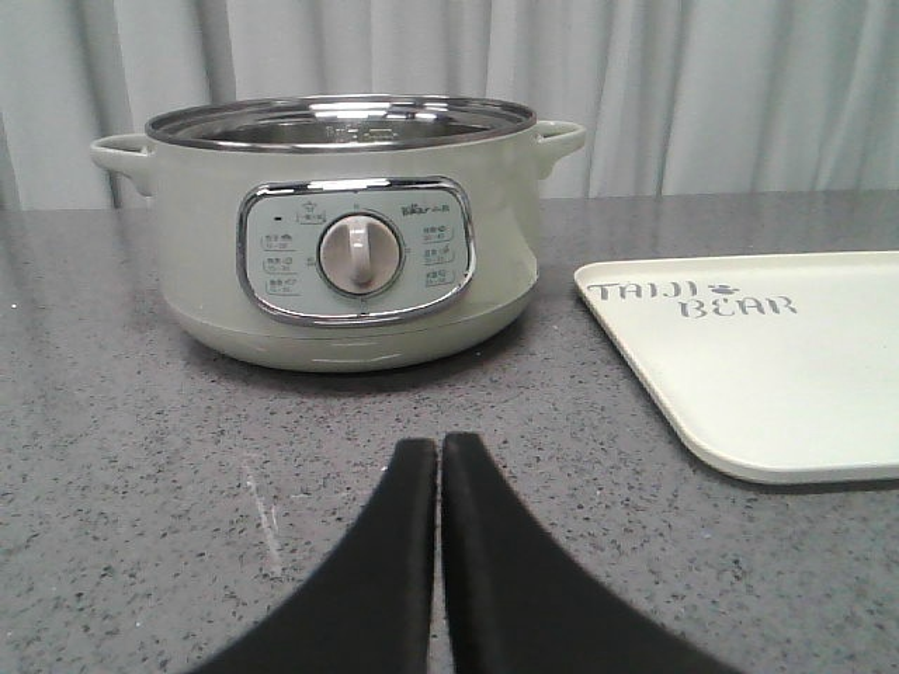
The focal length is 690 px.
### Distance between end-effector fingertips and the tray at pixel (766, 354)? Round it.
14in

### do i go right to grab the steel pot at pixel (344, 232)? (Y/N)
N

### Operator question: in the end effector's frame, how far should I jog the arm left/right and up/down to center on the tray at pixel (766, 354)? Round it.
right: 8in; down: 4in

